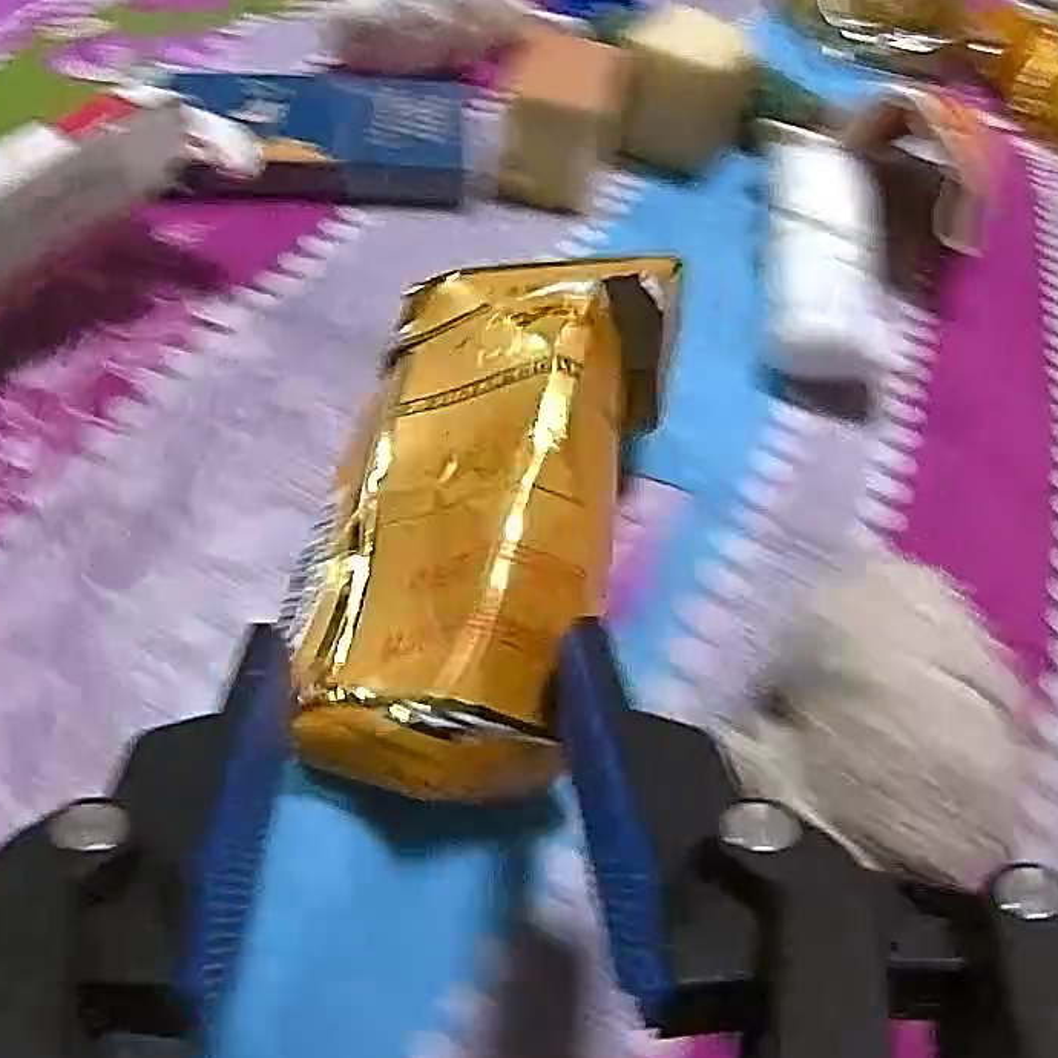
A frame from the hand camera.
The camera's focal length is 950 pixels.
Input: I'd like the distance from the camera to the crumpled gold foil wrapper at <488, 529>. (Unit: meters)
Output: 0.136
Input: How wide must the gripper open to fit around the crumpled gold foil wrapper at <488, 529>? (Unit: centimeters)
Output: 4.5
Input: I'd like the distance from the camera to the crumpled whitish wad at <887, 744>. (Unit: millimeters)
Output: 108
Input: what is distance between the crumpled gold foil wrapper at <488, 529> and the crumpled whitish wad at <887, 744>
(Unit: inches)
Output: 2.5
